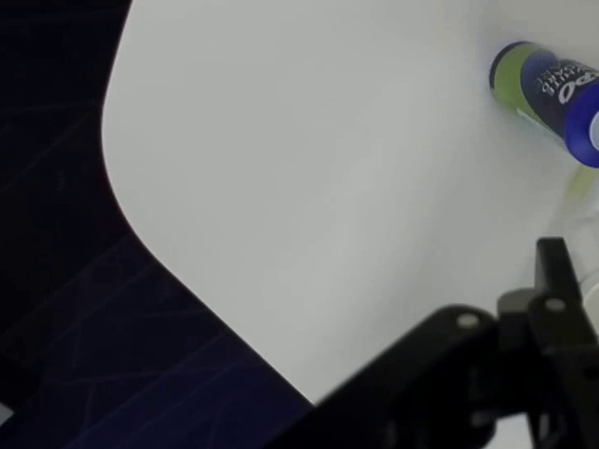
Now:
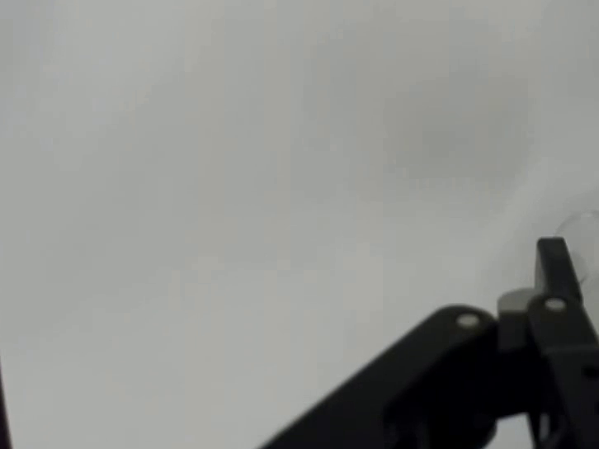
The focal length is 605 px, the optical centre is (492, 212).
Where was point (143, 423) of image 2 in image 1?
[168, 104]
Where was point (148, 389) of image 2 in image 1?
[177, 87]
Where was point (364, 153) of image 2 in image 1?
[314, 16]
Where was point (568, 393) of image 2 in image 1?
on the gripper
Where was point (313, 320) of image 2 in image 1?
[265, 85]
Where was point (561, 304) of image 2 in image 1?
on the gripper
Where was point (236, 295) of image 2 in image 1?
[234, 59]
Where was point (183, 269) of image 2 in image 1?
[214, 37]
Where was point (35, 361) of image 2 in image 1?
[131, 53]
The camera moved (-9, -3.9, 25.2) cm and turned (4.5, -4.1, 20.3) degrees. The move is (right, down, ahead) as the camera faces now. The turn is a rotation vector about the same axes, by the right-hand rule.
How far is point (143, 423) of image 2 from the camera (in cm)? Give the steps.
Same point in image 1: (168, 104)
Lens distortion: small
With the camera's turn undone = (168, 104) rotated by (-4.5, 4.1, -20.3) degrees = (214, 261)
Parallax in y = 261 - 423 = -162 px
Pixels from centre = 261 - 212 = 49 px
Depth = (focal length · move down - pixels from centre · move ahead) / parallax = (605 · (-3.9) - 49 · 25.2) / (-162) = (-2359.5 - 1234.8) / (-162) = -3594.3 / (-162) = 22.2 cm
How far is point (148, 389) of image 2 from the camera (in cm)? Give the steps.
Same point in image 1: (177, 87)
Lens distortion: small
With the camera's turn undone = (177, 87) rotated by (-4.5, 4.1, -20.3) degrees = (217, 243)
Parallax in y = 243 - 389 = -146 px
Pixels from centre = 243 - 212 = 31 px
Depth = (focal length · move down - pixels from centre · move ahead) / parallax = (605 · (-3.9) - 31 · 25.2) / (-146) = (-2359.5 - 781.2) / (-146) = -3140.7 / (-146) = 21.5 cm
